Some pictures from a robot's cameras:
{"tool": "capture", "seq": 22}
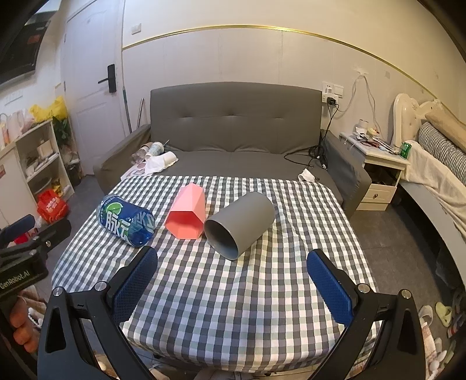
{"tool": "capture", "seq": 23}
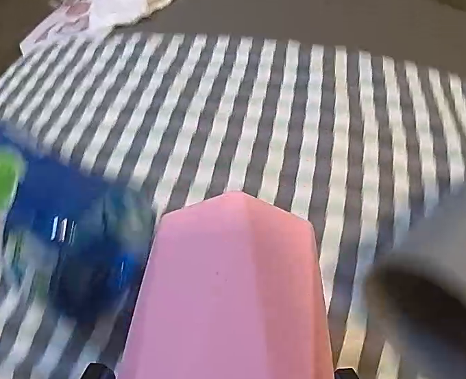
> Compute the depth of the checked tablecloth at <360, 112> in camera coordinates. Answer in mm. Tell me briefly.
Maybe 270mm.
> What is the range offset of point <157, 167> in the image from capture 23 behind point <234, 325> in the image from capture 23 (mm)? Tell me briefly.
150mm farther.
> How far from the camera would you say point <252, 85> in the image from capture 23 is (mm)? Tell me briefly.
292mm from the camera.
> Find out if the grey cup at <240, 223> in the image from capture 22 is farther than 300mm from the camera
no
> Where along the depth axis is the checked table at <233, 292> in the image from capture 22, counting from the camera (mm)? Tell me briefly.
The depth is 215mm.
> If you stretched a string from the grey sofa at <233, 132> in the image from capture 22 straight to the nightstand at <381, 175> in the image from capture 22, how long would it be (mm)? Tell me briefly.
That's roughly 1196mm.
